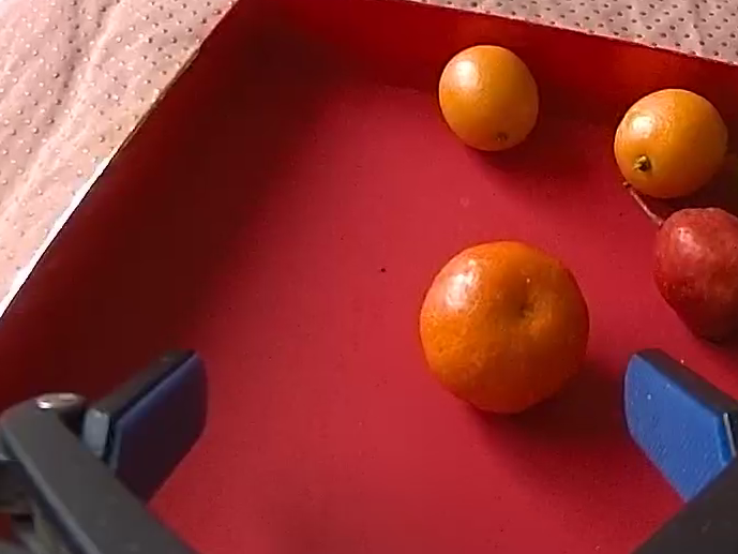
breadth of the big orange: 4 cm
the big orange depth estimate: 17 cm
